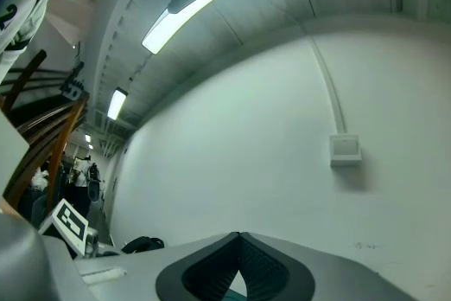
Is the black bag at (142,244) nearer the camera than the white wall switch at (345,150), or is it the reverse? The white wall switch.
